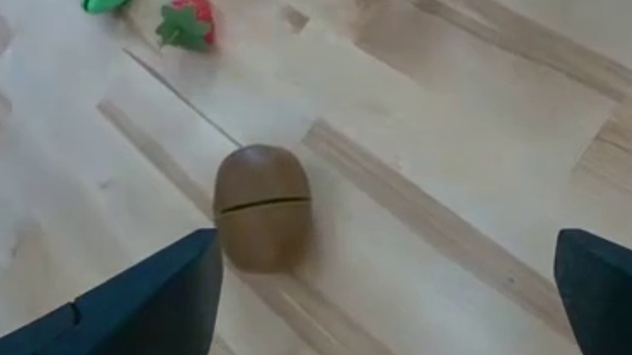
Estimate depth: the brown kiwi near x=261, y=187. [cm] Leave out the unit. 26.9
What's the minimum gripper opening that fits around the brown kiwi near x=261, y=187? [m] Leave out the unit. 0.047
